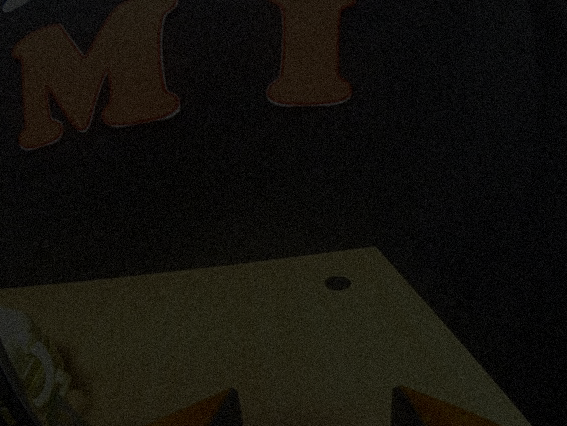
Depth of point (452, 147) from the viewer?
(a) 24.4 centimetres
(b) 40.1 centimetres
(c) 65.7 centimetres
c
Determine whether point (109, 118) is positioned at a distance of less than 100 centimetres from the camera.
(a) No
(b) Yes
b
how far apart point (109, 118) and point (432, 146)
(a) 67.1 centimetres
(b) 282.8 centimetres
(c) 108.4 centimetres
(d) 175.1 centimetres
a
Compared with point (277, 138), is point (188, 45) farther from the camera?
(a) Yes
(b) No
b
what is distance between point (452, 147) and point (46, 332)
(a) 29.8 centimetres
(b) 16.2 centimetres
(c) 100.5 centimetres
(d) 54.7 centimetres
c
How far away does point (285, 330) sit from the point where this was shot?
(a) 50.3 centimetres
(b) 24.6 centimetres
a
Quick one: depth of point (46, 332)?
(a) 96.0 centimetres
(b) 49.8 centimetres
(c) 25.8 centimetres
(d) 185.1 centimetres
b
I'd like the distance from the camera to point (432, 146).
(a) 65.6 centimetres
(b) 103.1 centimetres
a
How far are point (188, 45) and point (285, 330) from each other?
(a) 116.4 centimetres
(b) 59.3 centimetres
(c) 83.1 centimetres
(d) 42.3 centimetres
b
